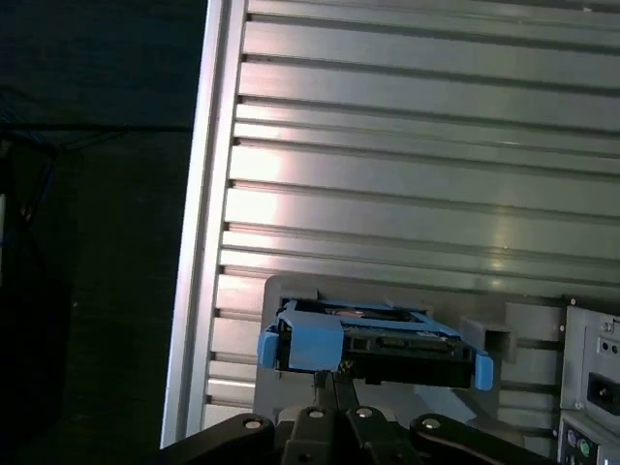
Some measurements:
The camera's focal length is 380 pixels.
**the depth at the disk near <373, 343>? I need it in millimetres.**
About 196 millimeters.

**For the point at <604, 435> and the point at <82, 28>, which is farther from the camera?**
The point at <82, 28>.

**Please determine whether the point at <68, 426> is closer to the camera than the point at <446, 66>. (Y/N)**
N.

